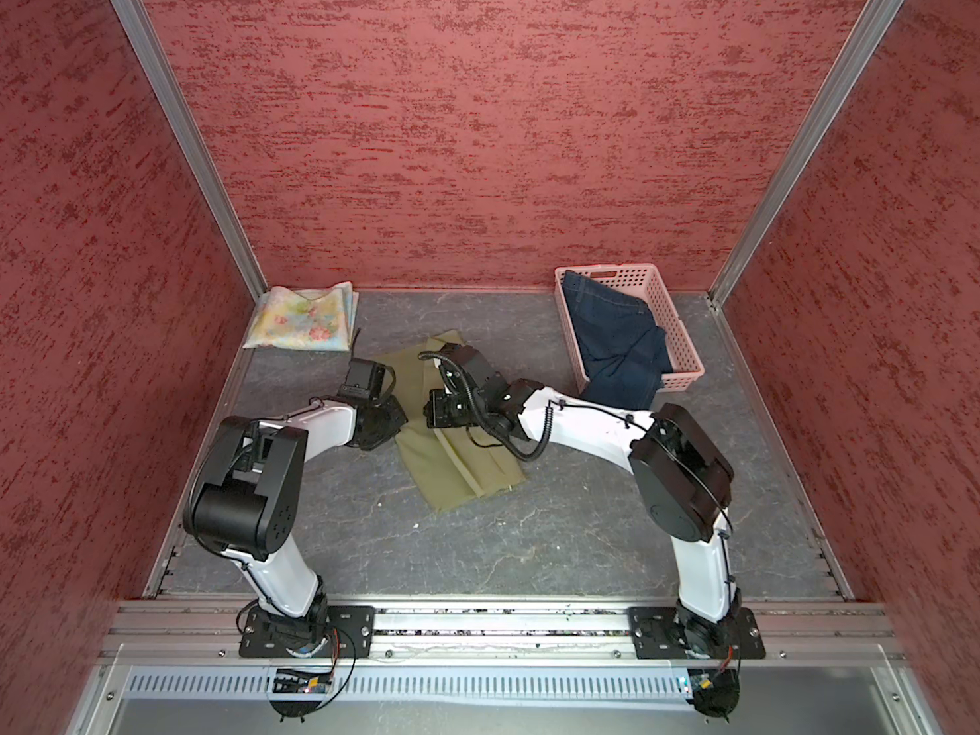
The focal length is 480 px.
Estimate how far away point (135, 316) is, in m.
0.807
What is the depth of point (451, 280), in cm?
125.7
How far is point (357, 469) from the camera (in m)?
0.932
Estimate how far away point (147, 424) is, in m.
0.835
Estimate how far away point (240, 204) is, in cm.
107.5
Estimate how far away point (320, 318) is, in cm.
114.2
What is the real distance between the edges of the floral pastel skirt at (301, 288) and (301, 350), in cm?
19.4
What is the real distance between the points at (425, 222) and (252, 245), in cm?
43.5
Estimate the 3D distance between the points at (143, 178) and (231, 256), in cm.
32.6
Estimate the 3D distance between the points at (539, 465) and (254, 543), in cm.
58.6
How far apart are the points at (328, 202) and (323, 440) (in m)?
0.635
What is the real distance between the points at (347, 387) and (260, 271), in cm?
60.5
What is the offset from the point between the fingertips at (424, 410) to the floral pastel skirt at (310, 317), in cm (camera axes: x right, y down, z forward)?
-29.5, -18.5, 24.3
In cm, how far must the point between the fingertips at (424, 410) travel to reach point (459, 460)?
11.6
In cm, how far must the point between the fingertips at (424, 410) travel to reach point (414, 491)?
15.4
